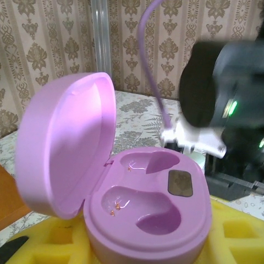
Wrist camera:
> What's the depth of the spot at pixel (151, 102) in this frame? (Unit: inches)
Estimated at 28.5 in.
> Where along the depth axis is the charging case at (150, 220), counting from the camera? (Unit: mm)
The charging case at (150, 220) sits about 63 mm away.
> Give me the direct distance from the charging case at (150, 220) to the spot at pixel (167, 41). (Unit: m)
Estimated: 0.740 m.
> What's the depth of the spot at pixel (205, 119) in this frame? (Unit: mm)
152 mm from the camera.
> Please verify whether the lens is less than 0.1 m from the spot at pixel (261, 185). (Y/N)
N
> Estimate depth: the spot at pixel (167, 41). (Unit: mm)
Close to 714 mm.
